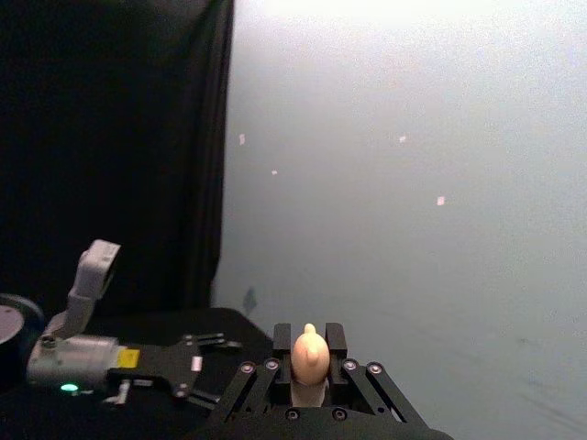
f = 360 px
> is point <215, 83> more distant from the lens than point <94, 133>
Yes
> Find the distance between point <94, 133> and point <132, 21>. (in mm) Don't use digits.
Two hundred ninety-three millimetres
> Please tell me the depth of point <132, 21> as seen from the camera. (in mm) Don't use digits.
Eight hundred eighty-two millimetres
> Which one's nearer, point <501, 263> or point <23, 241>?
Point <501, 263>
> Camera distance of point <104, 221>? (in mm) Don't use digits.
Nine hundred ten millimetres
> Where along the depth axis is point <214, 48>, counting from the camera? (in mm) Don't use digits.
Nine hundred ninety-four millimetres
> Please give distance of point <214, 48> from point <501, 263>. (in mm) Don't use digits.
Nine hundred five millimetres
